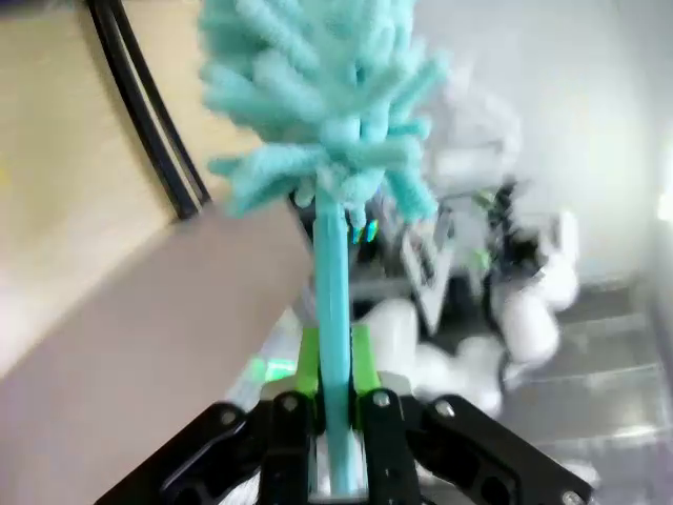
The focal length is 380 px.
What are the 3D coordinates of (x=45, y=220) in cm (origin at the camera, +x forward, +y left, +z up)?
(17.0, 16.3, 2.1)

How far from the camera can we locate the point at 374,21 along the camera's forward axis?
91 millimetres

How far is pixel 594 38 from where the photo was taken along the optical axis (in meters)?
2.17

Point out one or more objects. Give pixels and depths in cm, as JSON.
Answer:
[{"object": "teal microfibre duster", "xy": [327, 95], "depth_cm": 9.7}]

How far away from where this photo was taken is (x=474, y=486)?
0.09 m

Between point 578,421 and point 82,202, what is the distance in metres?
3.46

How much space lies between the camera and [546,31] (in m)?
2.31

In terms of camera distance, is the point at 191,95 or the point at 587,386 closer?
the point at 191,95

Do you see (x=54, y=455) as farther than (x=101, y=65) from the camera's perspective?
Yes

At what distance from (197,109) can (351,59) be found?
0.23 m

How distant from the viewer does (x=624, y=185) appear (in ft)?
9.08

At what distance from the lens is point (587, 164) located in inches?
111.27

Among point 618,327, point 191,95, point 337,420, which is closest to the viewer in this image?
point 337,420

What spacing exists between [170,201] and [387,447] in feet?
0.75

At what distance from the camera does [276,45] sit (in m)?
0.09

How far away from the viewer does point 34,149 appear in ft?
0.54

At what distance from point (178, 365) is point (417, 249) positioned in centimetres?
163.6

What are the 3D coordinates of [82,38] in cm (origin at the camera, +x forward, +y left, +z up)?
(18.6, 17.2, 14.9)
